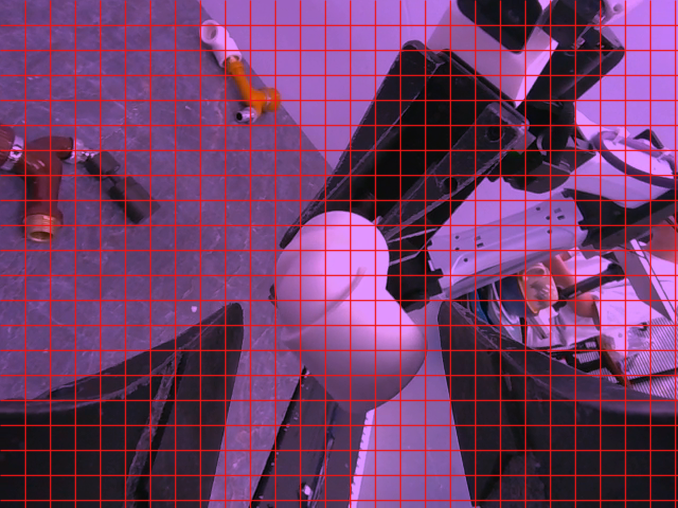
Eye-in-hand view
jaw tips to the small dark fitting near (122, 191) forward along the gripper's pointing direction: 21.6 cm.
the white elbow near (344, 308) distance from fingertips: 4.0 cm.
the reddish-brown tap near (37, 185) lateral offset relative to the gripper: Left by 24.6 cm.
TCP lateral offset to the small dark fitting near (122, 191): Left by 20.9 cm.
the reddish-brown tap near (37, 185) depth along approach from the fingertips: 17.5 cm.
